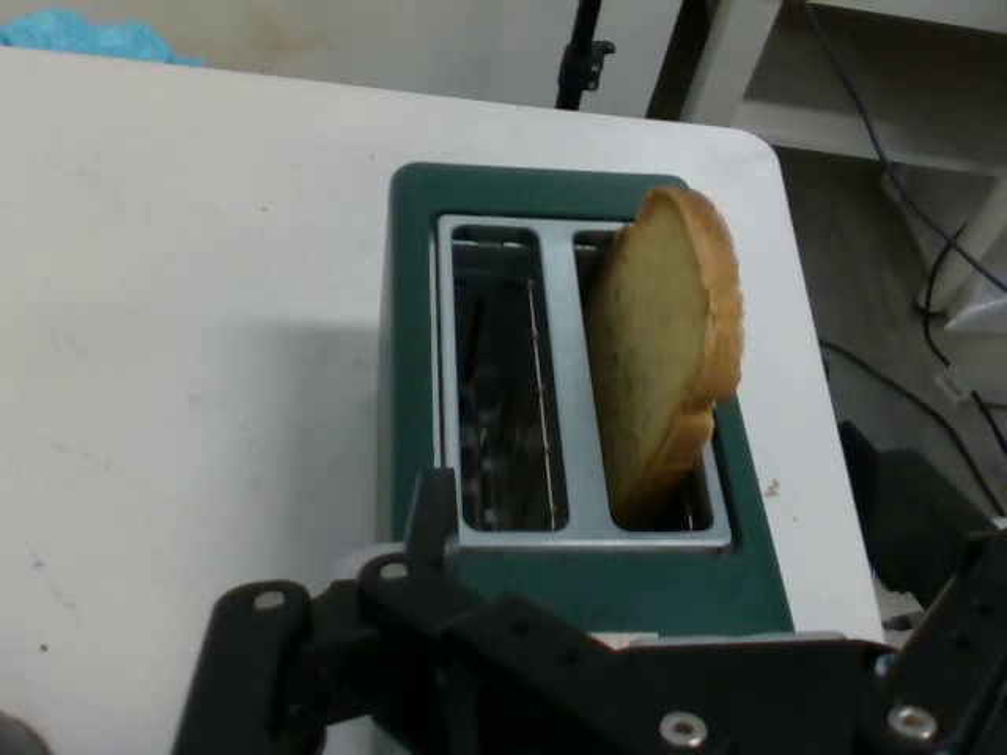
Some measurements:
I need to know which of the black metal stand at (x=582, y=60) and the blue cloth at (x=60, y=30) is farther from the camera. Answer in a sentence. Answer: Of the black metal stand at (x=582, y=60) and the blue cloth at (x=60, y=30), the one sitting further away is the blue cloth.
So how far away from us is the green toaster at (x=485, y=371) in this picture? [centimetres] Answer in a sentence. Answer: The green toaster at (x=485, y=371) lies at roughly 45.1 cm from the camera.
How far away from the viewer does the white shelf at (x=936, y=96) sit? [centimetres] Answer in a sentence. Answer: Along the camera's viewing axis, the white shelf at (x=936, y=96) is 142.8 cm out.
